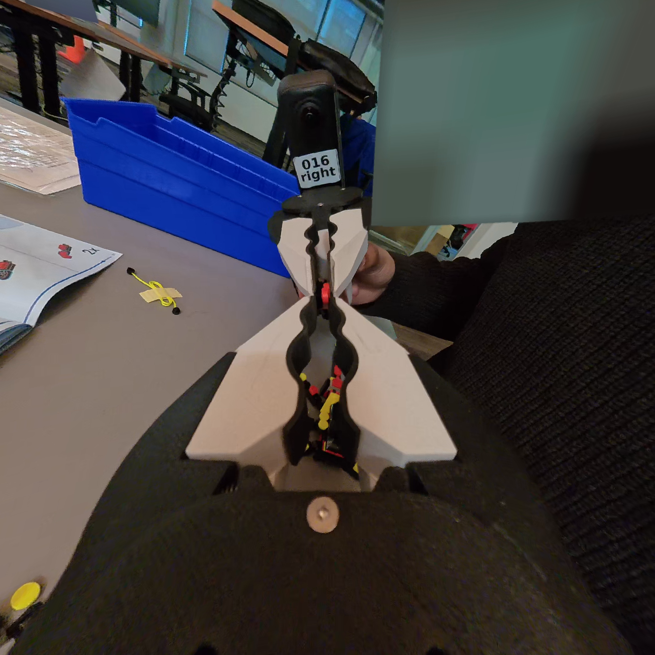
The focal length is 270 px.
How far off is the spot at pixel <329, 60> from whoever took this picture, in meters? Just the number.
1.199
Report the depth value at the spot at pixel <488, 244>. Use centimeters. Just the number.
274.5
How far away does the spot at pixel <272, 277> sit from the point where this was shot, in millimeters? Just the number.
402
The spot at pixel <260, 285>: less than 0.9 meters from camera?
yep
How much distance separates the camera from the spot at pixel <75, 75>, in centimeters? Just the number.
213.5
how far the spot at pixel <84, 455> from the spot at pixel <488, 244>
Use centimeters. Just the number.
325.1
